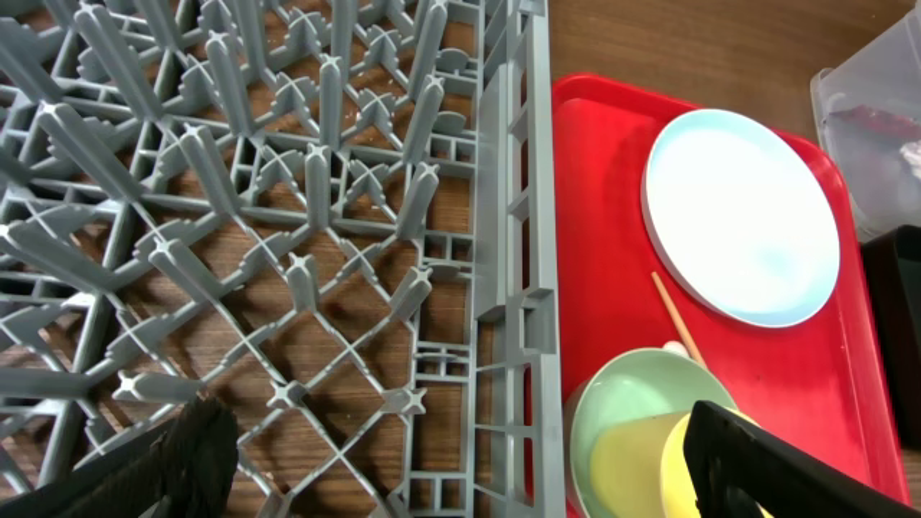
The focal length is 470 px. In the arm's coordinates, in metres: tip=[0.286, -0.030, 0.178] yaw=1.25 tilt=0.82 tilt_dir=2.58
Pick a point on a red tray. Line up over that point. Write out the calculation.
Red tray: pixel (800, 373)
Going straight down, the gripper lands at: (379, 421)
Error right in the picture ≈ 0.323 m
Error up in the picture ≈ 0.037 m
Picture right, in the arm's axes = (cos(yaw), sin(yaw)) = (cos(1.25), sin(1.25)) = (0.315, 0.949)
Picture up, in the arm's axes = (-sin(yaw), cos(yaw)) = (-0.949, 0.315)
Move = error right × picture right + error up × picture up = 0.323 × (0.315, 0.949) + 0.037 × (-0.949, 0.315) = (0.067, 0.318) m
Target = tip + move = (0.286, -0.030) + (0.067, 0.318) = (0.353, 0.288) m
Length of the move = √(0.067² + 0.318²) = 0.325 m
Already lined up (within 0.02 m)? 0.325 ≥ 0.02, so no
